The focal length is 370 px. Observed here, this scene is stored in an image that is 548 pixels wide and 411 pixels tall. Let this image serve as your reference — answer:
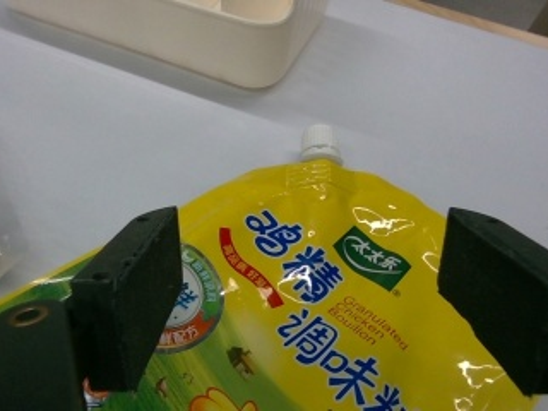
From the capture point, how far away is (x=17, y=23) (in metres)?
0.255

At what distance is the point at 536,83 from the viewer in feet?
0.921

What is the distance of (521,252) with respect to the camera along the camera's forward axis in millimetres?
73

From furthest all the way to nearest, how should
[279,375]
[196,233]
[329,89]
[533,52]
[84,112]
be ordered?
[533,52] > [329,89] > [84,112] > [196,233] > [279,375]

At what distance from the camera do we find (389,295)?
151 millimetres

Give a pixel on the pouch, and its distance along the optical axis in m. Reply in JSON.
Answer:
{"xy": [327, 283], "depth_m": 0.153}

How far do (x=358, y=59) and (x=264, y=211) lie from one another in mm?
168

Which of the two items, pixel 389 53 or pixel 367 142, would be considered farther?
pixel 389 53

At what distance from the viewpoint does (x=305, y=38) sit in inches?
10.15

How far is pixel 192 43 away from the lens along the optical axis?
0.213m

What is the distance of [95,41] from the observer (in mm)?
251

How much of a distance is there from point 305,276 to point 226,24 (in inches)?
5.35

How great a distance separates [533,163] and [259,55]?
0.179 metres

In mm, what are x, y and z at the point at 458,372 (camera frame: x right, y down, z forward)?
(66, 60, 132)

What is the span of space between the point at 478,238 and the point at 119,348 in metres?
0.077

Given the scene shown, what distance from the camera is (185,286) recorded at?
13.5 centimetres

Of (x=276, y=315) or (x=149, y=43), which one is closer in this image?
(x=276, y=315)

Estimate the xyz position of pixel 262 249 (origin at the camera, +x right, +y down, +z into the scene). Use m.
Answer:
(-0.005, 0.018, 0.156)
